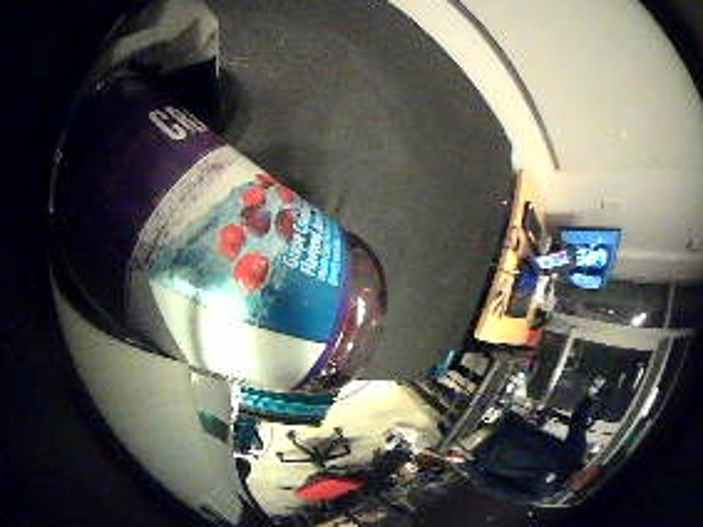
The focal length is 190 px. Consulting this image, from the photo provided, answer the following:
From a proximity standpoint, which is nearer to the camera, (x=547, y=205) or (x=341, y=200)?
(x=341, y=200)

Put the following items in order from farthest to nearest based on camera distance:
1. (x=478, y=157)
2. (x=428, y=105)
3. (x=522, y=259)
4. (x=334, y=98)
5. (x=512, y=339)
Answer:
(x=512, y=339)
(x=522, y=259)
(x=478, y=157)
(x=428, y=105)
(x=334, y=98)

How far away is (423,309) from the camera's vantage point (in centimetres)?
37.7

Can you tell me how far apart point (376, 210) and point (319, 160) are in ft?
0.415

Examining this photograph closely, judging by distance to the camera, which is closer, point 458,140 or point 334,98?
point 334,98

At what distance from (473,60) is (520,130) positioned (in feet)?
1.122

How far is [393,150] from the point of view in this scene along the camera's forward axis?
310 millimetres

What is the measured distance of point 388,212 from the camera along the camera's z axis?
1.063 ft

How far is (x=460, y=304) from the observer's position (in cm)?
41.8

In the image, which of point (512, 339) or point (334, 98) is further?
point (512, 339)

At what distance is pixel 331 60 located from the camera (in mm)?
237

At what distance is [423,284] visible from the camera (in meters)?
0.370

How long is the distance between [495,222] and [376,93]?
47.1 cm

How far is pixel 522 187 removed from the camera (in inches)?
21.13

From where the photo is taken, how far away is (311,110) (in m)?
0.249

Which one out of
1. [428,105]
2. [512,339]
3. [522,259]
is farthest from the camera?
[512,339]

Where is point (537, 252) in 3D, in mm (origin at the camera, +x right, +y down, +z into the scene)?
(874, -3, 646)

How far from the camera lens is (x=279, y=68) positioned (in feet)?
0.696

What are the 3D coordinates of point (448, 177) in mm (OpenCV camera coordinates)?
(218, -189, 365)

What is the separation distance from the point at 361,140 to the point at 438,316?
1.291 feet

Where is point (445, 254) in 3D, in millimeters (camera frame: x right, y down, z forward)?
(203, -13, 382)

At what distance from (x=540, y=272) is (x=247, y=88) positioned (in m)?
1.252

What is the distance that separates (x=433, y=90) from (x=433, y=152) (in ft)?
0.640
